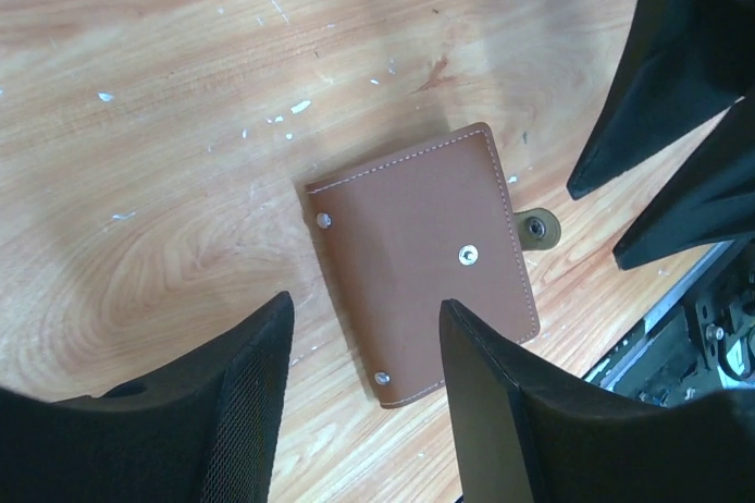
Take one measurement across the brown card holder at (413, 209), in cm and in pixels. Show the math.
True size ≈ 8.3 cm
Opposite edges: (342, 296), (517, 239)
Apparent size = sqrt((517 - 342)^2 + (296 - 239)^2) = 184 px
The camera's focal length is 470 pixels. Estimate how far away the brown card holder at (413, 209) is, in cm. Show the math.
Distance = focal length * true size / apparent size = 470 * 8.3 / 184 = 21.2 cm
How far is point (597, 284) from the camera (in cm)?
30.0
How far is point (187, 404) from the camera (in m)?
0.07
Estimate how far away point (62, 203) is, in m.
0.15
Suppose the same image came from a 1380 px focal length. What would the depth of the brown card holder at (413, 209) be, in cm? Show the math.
Distance = focal length * true size / apparent size = 1380 * 8.3 / 184 = 62.3 cm
